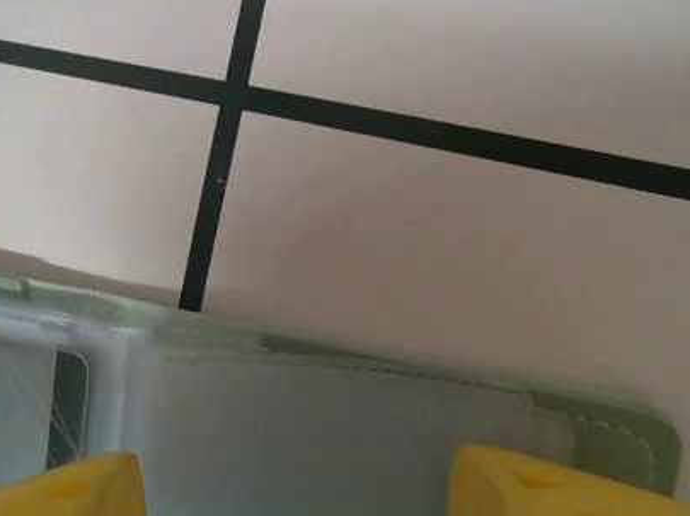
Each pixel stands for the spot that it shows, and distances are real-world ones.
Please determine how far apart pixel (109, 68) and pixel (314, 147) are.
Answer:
3.8 cm
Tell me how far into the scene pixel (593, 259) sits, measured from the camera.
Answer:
9.5 cm
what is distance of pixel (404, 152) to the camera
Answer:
9.9 cm
